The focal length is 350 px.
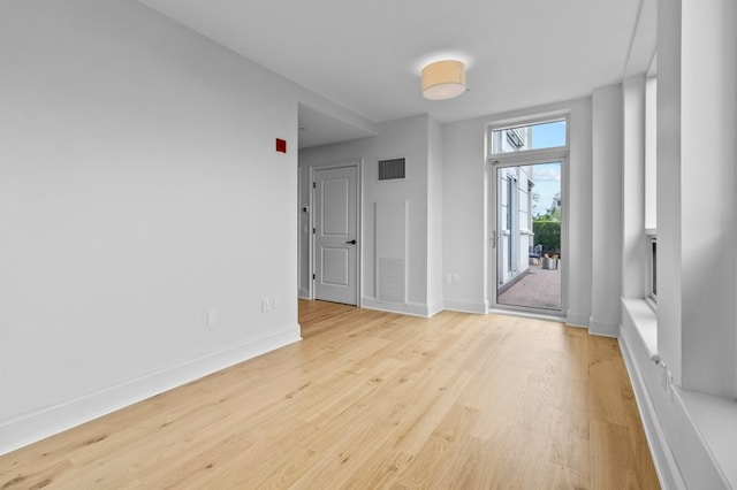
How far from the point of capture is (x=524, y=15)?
2434mm

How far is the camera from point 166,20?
2.43 meters

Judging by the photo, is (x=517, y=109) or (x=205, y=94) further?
(x=517, y=109)

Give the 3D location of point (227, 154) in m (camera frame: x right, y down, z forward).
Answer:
(-1.15, -0.74, 2.84)

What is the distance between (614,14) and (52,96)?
359 centimetres

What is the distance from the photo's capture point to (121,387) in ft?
7.16

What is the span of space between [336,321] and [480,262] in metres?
2.04

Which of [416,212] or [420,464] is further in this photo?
[416,212]

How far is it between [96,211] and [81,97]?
660 millimetres

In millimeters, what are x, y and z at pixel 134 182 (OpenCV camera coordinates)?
(-1518, -407, 2254)

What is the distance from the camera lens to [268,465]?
1630mm

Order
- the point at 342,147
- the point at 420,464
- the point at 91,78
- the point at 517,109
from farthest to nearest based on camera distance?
the point at 342,147 > the point at 517,109 > the point at 91,78 > the point at 420,464

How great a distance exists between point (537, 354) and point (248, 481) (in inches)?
100.0

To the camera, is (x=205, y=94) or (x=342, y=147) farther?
(x=342, y=147)

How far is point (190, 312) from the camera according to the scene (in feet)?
8.49

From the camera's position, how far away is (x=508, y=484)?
1499 millimetres

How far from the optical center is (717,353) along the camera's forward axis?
4.14 feet

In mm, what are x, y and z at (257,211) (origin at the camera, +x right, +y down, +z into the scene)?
(-991, -303, 3102)

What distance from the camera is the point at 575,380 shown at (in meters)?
2.55

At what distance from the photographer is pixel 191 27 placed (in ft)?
8.39

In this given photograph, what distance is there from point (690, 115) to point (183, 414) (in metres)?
2.89

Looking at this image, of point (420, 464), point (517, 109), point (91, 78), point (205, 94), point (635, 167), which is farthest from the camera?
point (517, 109)

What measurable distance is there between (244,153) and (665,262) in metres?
2.92
